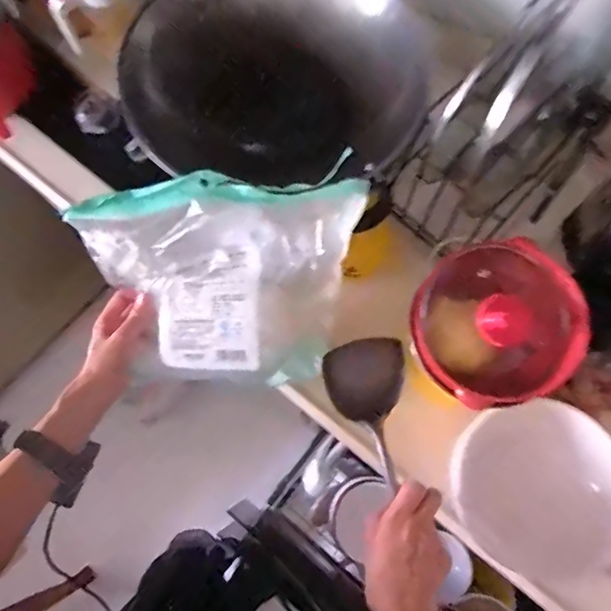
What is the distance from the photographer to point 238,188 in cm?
48.8

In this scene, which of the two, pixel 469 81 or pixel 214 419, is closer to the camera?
pixel 469 81

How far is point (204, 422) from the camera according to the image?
51.68 inches

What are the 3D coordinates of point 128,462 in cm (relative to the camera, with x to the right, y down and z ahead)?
(-46.1, 40.8, 127.6)

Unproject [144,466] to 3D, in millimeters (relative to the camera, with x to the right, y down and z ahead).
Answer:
(-421, 421, 1284)

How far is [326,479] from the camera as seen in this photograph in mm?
960

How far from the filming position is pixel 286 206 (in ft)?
1.623

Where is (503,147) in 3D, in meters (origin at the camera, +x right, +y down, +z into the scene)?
(0.226, -0.180, 0.559)

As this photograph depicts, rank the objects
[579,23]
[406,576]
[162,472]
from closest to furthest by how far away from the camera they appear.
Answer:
[406,576]
[579,23]
[162,472]

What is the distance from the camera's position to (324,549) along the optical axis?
942mm

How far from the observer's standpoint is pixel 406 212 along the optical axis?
0.685 m

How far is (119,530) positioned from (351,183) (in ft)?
3.834

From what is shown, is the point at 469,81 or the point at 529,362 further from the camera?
the point at 529,362

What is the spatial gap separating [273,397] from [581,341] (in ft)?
3.041

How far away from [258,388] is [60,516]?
585 mm

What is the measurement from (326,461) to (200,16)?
777mm

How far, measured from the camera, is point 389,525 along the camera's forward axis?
461 millimetres

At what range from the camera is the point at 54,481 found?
0.492 metres

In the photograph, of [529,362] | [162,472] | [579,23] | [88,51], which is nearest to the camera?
[529,362]

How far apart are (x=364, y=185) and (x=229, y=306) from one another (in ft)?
0.587

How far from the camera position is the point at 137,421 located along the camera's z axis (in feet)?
4.188

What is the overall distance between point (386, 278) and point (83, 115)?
51.3cm

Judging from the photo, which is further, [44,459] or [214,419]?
[214,419]
